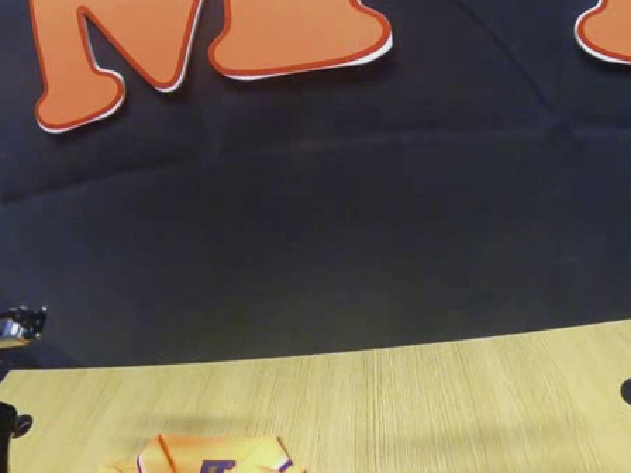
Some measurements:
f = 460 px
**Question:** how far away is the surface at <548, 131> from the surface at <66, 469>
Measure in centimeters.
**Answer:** 65.4 centimeters

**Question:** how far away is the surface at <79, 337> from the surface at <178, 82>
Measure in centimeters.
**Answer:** 44.9 centimeters

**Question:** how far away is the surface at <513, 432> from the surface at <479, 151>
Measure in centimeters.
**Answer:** 30.4 centimeters

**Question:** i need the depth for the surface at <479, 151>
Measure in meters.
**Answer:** 0.377 meters

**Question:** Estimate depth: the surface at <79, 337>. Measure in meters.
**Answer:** 0.598 meters

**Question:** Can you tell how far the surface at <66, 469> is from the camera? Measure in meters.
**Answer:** 0.415 meters

